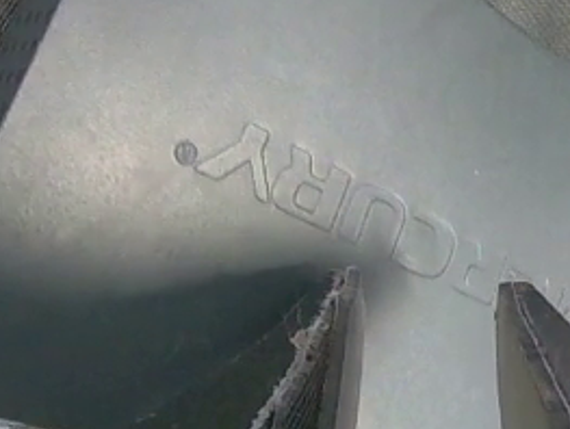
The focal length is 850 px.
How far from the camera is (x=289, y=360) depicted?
106mm

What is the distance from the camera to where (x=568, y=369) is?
0.096 metres

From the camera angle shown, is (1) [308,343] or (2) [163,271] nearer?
(1) [308,343]

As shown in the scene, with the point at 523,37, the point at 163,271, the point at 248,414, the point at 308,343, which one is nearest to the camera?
the point at 248,414

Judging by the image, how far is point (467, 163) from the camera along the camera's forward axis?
0.165 m

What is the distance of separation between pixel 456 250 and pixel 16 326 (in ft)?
0.266

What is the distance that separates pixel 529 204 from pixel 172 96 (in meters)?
0.082

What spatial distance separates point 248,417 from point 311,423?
0.010 metres

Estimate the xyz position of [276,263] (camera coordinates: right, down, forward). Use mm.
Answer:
(-1, 8, 145)

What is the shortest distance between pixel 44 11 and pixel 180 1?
1.9 cm

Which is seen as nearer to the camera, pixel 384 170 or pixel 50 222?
pixel 50 222

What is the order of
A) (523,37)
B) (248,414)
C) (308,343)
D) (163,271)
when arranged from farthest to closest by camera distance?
(523,37)
(163,271)
(308,343)
(248,414)

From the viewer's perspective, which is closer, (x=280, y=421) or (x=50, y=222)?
(x=280, y=421)

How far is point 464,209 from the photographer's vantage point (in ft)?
0.545

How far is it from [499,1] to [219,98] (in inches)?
3.70

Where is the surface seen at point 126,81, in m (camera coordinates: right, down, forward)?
(-0.022, -0.020, 0.130)

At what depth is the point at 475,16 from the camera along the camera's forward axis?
0.162 metres

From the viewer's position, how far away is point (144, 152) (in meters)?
0.132

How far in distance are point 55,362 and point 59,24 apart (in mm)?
48

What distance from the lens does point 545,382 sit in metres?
0.093

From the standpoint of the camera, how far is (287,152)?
14.4cm

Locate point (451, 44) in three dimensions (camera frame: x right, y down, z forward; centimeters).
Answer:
(3.2, -3.3, 16.0)

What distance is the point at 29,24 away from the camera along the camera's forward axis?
0.133 meters
